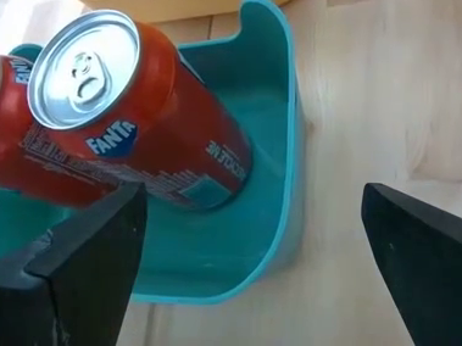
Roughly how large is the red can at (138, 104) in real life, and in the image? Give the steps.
Actual size ~ 12.6 cm
Edges: (39, 55), (251, 160)
Size in pixels = sqrt((251 - 39)**2 + (160 - 55)**2) = 237 px
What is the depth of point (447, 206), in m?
0.20
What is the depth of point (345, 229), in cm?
21.3
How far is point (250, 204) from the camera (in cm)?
23.6
